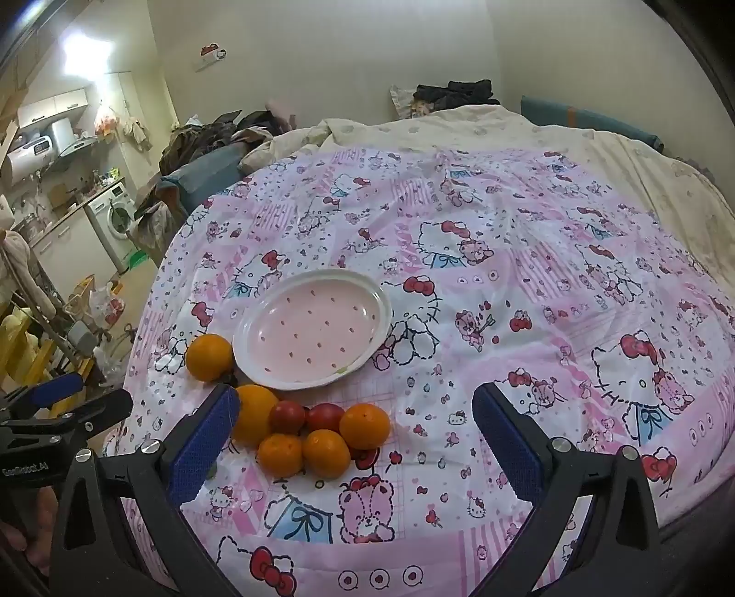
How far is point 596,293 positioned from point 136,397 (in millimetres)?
620

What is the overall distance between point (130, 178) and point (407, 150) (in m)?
2.831

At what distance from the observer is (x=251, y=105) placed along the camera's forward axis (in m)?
1.252

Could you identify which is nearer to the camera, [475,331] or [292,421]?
[292,421]

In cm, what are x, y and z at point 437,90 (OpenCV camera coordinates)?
(45.1, -120.8, 120.6)

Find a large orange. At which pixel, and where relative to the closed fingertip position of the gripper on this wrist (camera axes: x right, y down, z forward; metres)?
(209, 357), offset (-0.170, 0.023, 0.163)

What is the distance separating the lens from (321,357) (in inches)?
12.69

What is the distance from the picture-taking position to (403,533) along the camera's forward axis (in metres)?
0.150

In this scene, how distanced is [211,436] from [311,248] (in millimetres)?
418

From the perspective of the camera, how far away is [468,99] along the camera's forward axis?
1.140m

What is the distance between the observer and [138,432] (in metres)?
0.242

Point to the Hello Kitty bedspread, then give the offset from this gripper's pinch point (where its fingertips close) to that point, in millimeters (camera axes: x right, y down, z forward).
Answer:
(505, 256), offset (206, -105, 224)

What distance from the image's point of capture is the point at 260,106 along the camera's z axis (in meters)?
1.261

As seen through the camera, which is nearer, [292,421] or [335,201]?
[292,421]

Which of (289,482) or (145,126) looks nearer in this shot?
(289,482)

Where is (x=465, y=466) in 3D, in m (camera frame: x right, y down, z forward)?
(0.083, 0.123, 0.181)

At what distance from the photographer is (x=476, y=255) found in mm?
381

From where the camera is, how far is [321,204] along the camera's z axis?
58.2cm

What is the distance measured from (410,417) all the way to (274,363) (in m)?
0.171

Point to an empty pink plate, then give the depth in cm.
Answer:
[315, 329], 36.0 cm
